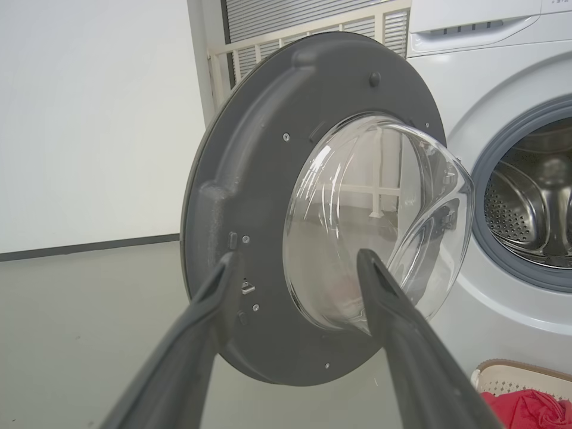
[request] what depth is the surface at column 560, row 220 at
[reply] About 72.5 centimeters.
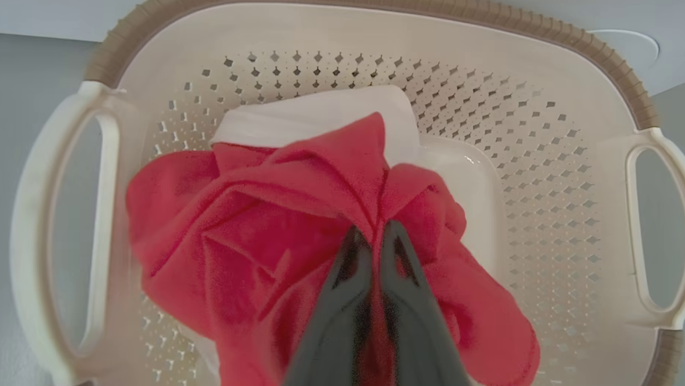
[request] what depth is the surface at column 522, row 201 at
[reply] About 23.5 centimeters.
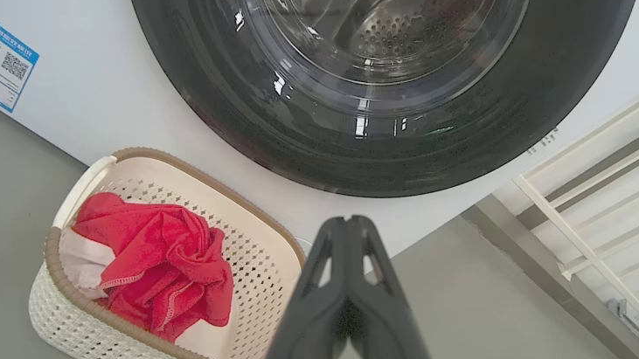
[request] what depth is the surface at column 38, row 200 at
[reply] About 57.1 centimeters.
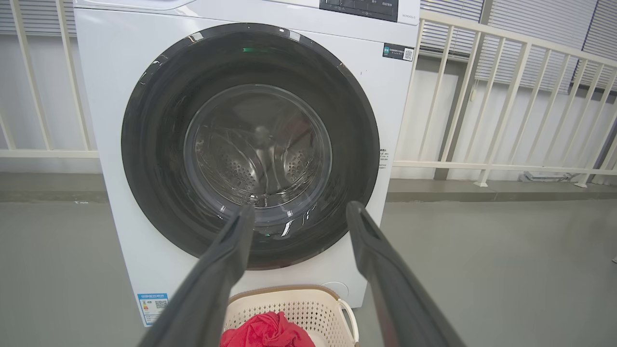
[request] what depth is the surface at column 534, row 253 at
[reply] About 109.2 centimeters.
